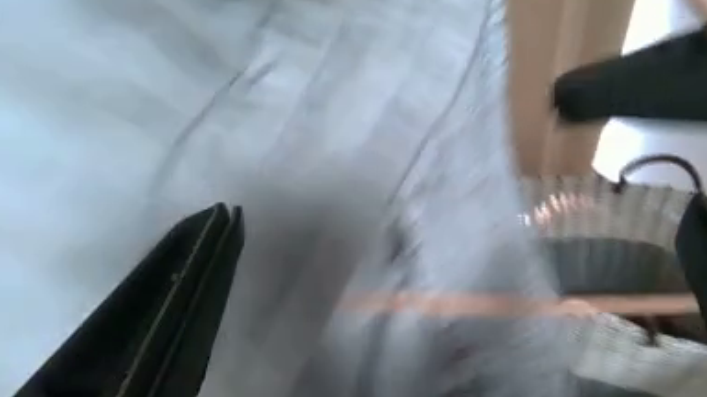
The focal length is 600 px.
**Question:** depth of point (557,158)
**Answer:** Roughly 122.3cm.

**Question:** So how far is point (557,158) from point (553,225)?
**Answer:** They're about 30.8cm apart.

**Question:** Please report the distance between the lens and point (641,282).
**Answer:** 105.9cm from the camera.

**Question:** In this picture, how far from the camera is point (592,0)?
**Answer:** About 101.8cm from the camera.

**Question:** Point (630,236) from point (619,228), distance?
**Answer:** Close to 3.1cm.

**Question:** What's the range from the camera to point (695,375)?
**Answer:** It's 75.8cm away.

